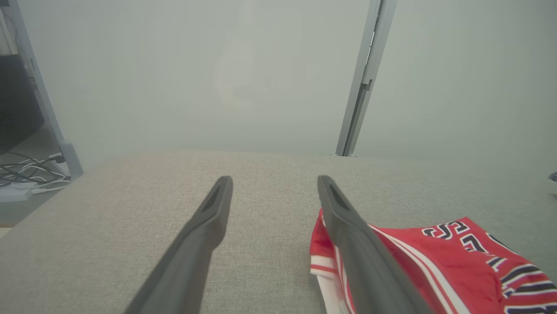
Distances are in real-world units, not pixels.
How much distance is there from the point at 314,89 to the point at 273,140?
0.687 ft

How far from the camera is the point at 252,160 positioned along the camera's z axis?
0.413 metres

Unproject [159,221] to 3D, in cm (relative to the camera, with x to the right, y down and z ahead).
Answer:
(-14.0, 8.3, 25.3)

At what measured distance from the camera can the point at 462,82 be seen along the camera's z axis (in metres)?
0.656

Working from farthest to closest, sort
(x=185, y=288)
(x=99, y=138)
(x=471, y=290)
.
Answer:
(x=99, y=138) → (x=471, y=290) → (x=185, y=288)

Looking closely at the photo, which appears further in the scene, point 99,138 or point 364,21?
point 99,138

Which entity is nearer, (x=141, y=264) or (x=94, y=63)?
(x=141, y=264)

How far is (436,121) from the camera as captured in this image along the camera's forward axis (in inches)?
28.09

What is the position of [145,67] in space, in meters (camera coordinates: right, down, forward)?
(-0.366, -0.236, 0.582)

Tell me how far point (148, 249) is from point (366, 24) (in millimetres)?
698

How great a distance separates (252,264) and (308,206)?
0.364 ft

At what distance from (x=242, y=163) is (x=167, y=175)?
12.6 centimetres

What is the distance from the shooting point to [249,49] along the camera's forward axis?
584 millimetres

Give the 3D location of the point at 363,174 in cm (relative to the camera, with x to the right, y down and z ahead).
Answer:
(15.5, 4.0, 38.0)

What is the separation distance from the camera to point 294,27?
22.36 inches

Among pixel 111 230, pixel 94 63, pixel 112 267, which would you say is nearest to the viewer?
pixel 112 267

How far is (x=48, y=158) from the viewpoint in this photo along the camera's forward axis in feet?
3.273

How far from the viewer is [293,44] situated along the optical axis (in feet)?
1.923

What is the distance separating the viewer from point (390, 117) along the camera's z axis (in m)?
0.704

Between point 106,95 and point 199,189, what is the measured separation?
532 mm

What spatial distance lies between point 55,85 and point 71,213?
0.555 meters

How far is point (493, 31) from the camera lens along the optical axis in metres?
0.587
